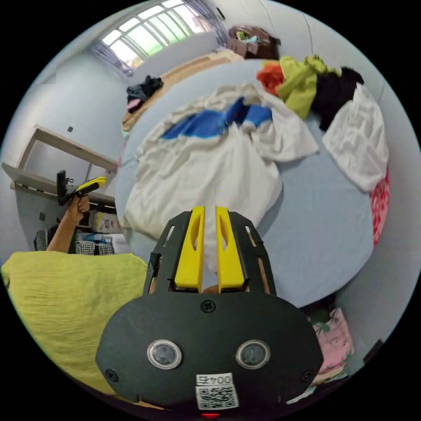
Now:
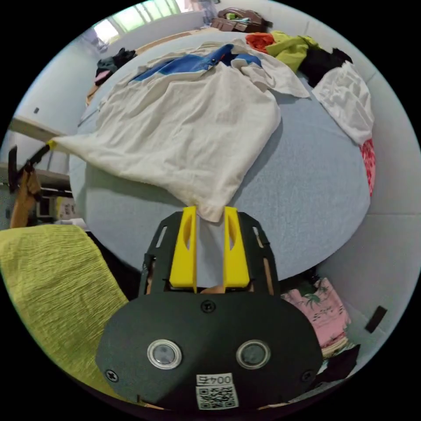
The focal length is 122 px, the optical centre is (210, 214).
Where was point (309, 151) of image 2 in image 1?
[307, 217]
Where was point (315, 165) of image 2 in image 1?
[310, 231]
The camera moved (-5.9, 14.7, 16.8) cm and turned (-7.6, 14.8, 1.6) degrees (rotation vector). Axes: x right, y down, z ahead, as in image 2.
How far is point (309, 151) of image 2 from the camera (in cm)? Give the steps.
In image 1: (307, 217)
Lens distortion: too large to triangulate
Depth ≈ 27.8 cm
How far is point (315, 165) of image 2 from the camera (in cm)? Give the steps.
In image 1: (310, 231)
Lens distortion: too large to triangulate
Depth ≈ 27.7 cm
